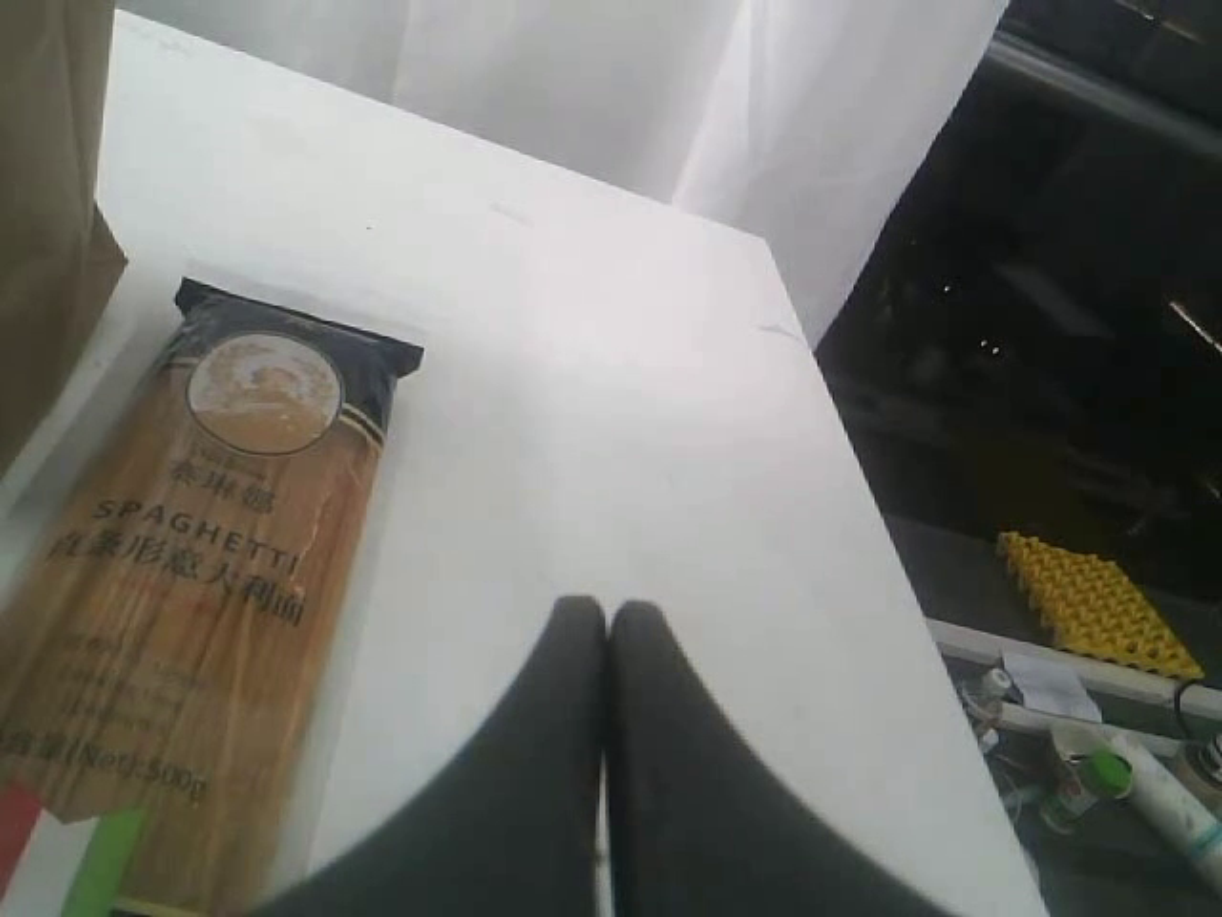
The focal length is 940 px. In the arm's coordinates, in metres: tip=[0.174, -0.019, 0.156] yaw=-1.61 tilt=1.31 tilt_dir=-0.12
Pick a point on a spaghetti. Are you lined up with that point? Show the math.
Spaghetti: at (210, 574)
Where the gripper would land if lowered vertically: below the picture
Error right in the picture ≈ -0.077 m
Error up in the picture ≈ 0.123 m
Picture right, in the arm's axes = (cos(yaw), sin(yaw)) = (cos(-1.61), sin(-1.61)) = (-0.039, -0.999)
Picture up, in the arm's axes = (-sin(yaw), cos(yaw)) = (0.999, -0.039)
Move = error right × picture right + error up × picture up = -0.077 × (-0.039, -0.999) + 0.123 × (0.999, -0.039) = (0.126, 0.072) m
Goal = tip + move = (0.174, -0.019) + (0.126, 0.072) = (0.300, 0.053) m
Distance to move = √(0.126² + 0.072²) = 0.145 m
Lined up (within 0.02 m)? 0.145 ≥ 0.02, so no
